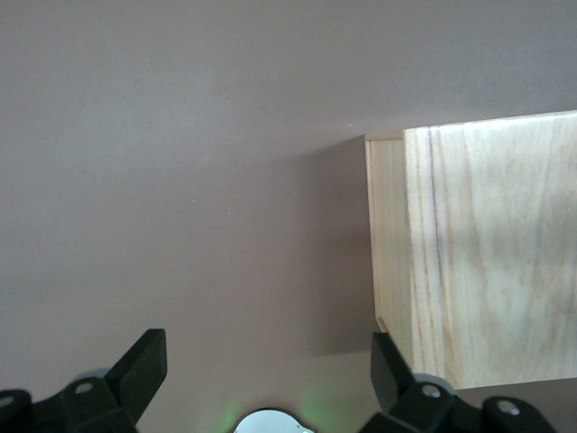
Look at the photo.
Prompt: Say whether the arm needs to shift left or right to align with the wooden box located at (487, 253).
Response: right

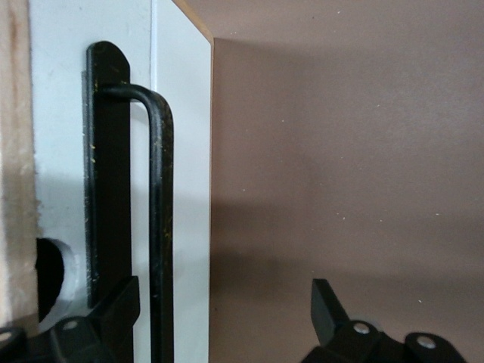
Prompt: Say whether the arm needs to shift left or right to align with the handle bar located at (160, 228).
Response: left

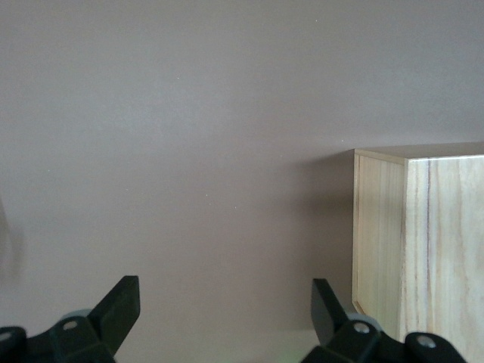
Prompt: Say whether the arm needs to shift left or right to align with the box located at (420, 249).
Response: right

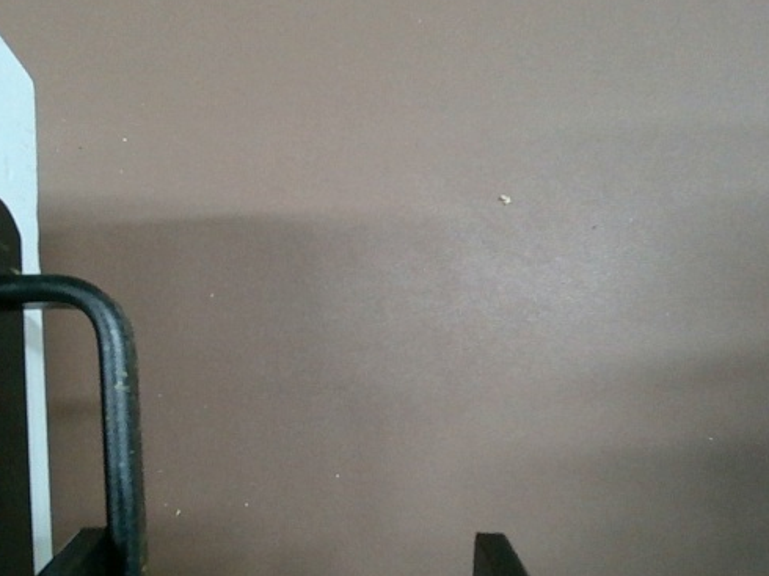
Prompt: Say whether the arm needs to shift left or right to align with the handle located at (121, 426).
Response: left

